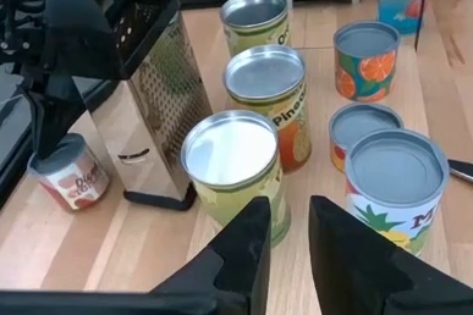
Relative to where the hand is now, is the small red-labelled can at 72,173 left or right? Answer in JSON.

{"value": "left"}

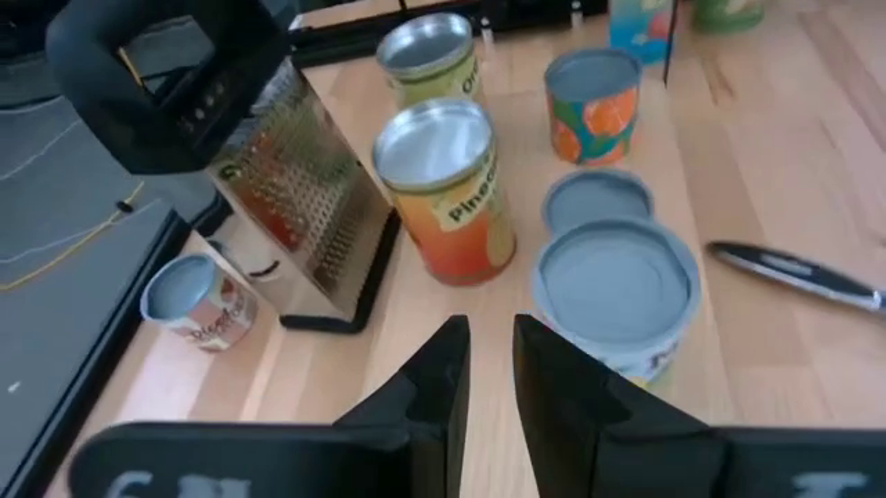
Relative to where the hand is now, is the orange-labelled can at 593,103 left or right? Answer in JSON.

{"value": "right"}

